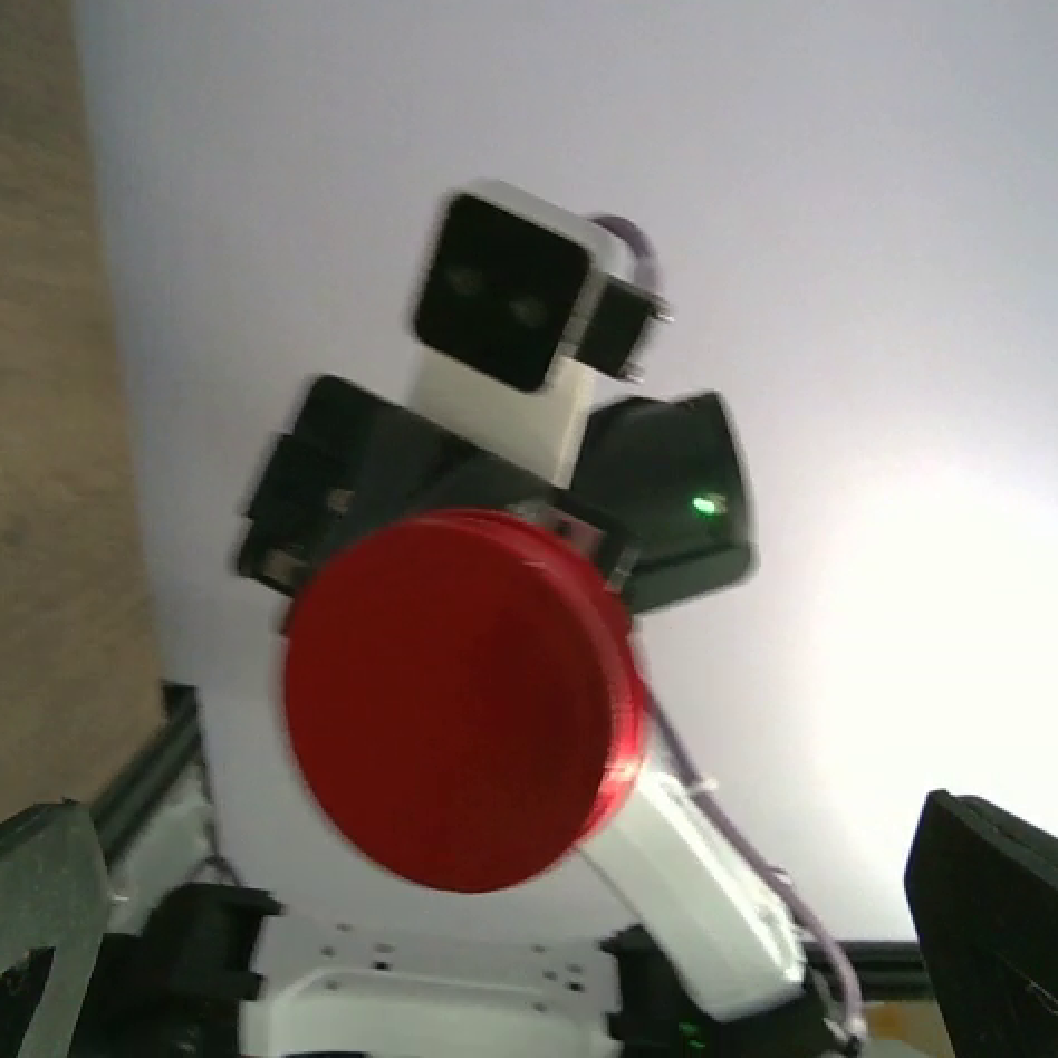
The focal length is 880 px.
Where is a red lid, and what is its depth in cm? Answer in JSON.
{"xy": [463, 690], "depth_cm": 14.0}
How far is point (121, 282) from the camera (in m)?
0.682
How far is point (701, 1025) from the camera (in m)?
0.436
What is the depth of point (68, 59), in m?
0.593
